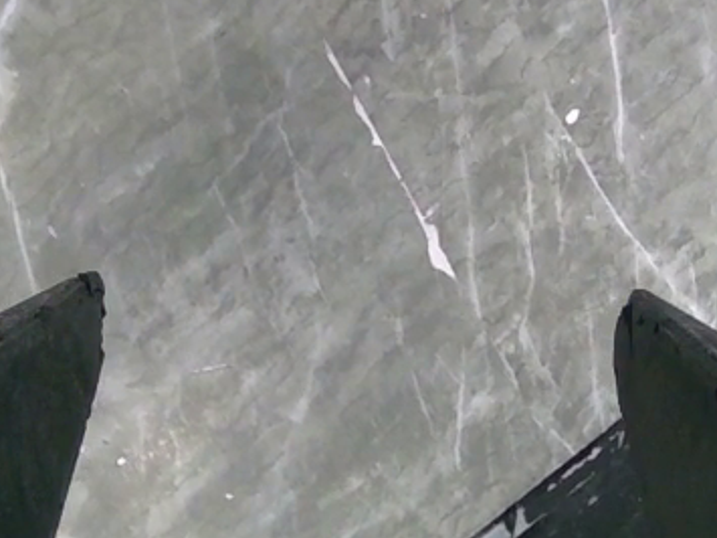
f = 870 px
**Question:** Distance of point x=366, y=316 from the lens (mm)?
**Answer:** 360 millimetres.

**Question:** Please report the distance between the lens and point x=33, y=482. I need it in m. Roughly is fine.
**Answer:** Point x=33, y=482 sits about 0.13 metres away.

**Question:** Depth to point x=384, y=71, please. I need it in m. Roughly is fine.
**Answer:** It's roughly 0.35 metres from the lens.

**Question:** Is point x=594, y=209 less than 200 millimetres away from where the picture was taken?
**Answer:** no

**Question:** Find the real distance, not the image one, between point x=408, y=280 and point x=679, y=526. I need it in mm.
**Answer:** Around 250 millimetres, point to point.

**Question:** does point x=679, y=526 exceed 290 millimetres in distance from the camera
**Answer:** no

